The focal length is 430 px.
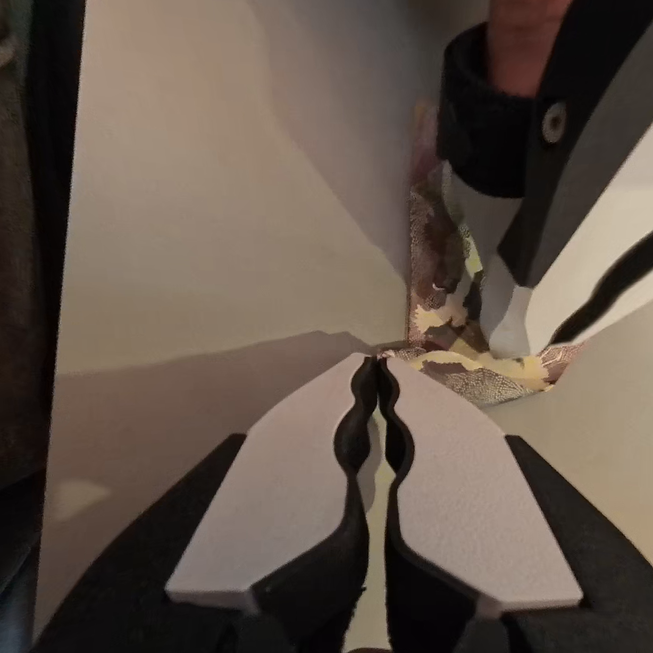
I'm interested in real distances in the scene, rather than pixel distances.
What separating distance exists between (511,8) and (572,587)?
103 mm

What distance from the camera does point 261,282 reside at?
135 millimetres

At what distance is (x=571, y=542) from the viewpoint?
6.2cm

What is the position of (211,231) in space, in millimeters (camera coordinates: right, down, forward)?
(-31, -24, 131)

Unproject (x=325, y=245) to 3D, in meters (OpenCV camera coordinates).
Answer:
(0.001, -0.023, 0.140)

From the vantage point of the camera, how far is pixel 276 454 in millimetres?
87

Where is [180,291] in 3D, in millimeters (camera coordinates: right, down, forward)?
(-40, -7, 129)

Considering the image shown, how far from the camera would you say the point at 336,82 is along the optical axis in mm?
141

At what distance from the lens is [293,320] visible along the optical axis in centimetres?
13.7

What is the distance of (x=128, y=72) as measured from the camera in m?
0.127

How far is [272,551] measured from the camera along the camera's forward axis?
2.56 inches

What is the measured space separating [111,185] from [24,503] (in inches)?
6.20

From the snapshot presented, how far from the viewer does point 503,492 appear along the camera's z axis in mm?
73

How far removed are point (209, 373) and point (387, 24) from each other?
0.117m

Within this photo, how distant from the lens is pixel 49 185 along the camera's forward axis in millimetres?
161
